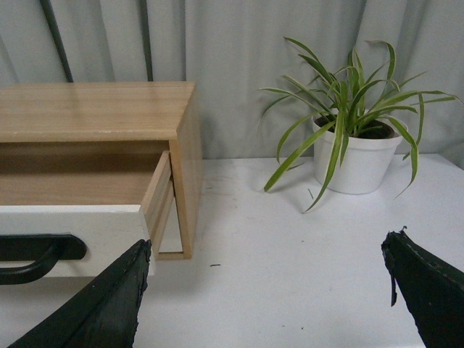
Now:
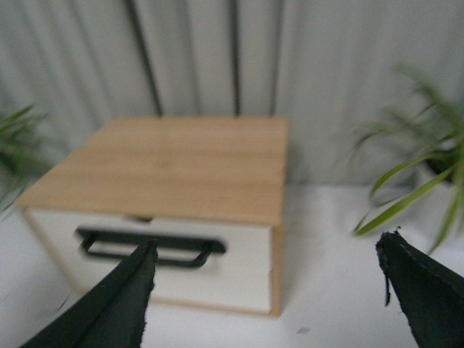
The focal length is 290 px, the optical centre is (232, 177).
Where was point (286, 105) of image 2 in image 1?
[196, 74]
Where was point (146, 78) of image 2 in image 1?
[54, 45]
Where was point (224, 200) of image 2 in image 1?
[125, 123]
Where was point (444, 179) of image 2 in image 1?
[329, 128]
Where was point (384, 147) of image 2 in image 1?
[286, 115]
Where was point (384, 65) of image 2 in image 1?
[276, 37]
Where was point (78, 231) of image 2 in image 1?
out of view
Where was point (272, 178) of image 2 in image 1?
[175, 110]
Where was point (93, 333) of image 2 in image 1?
on the gripper
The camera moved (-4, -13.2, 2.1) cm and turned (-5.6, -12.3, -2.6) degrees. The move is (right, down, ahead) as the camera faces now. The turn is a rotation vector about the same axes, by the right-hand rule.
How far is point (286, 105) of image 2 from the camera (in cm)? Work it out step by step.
Same point in image 1: (196, 74)
Lens distortion: small
With the camera's turn undone = (196, 74) rotated by (5.6, 12.3, 2.6) degrees = (264, 41)
Shift in y = 41 - 105 = -64 px
Pixels from centre = 41 - 177 = -136 px
Depth = (focal length · move down - pixels from centre · move ahead) / shift = (290 · (-13.2) - (-136) · 2.1) / (-64) = (-3828 - (-285.6)) / (-64) = -3542.4 / (-64) = 55.4 cm
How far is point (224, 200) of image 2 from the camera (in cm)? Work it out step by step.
Same point in image 1: (125, 123)
Lens distortion: small
With the camera's turn undone = (125, 123) rotated by (5.6, 12.3, 2.6) degrees = (193, 93)
Shift in y = 93 - 200 = -107 px
Pixels from centre = 93 - 177 = -84 px
Depth = (focal length · move down - pixels from centre · move ahead) / shift = (290 · (-13.2) - (-84) · 2.1) / (-107) = (-3828 - (-176.4)) / (-107) = -3651.6 / (-107) = 34.1 cm
